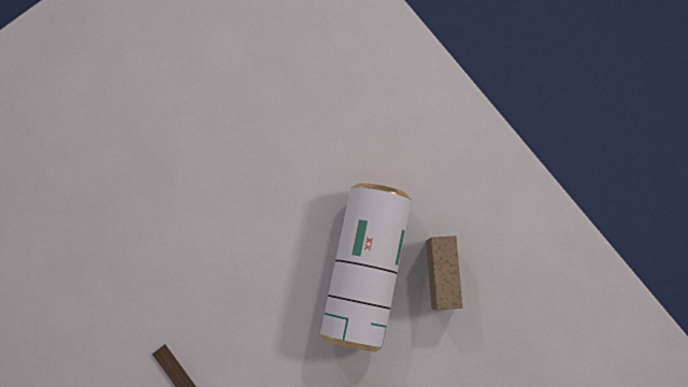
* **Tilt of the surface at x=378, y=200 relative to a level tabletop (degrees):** 3
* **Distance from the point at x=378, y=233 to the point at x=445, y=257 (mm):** 60
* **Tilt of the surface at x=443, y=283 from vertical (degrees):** 90
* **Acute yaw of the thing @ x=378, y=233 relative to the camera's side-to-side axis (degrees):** 78
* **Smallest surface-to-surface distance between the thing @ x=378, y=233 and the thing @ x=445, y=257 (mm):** 21
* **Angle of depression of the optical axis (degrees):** 82
